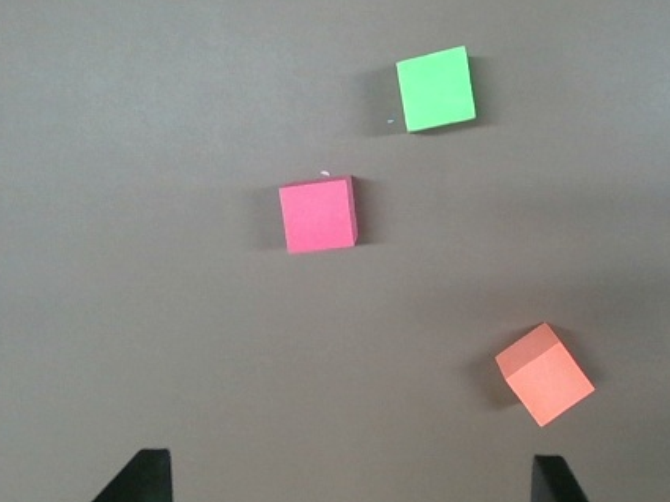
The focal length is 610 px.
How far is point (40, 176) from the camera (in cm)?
59.4
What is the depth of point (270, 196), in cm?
59.5
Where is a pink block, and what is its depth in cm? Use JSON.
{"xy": [317, 207], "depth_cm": 53.7}
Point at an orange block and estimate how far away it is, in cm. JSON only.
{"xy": [541, 373], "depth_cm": 56.5}
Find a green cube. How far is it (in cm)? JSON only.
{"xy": [437, 93], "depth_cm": 51.7}
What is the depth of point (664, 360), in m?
0.62
